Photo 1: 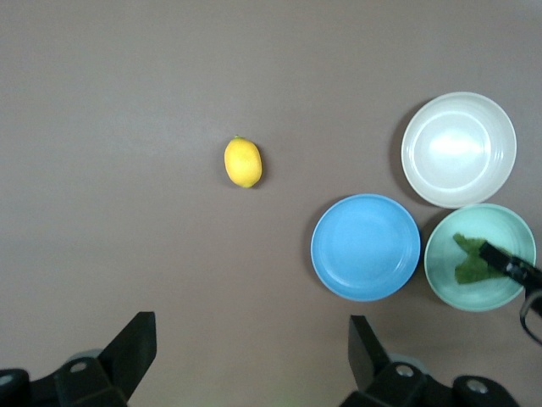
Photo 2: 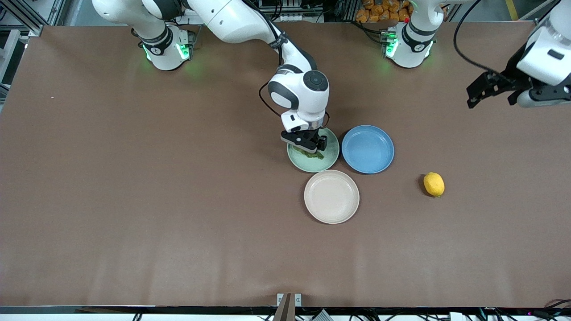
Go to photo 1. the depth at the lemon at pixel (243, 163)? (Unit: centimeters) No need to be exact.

55 cm.

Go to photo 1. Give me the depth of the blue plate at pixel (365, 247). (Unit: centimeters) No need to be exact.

61 cm.

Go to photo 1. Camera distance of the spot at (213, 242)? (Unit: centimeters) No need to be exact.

63 cm.

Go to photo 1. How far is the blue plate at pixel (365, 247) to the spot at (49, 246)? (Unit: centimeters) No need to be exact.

61 cm.

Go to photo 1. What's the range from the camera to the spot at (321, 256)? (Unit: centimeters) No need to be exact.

61 cm.

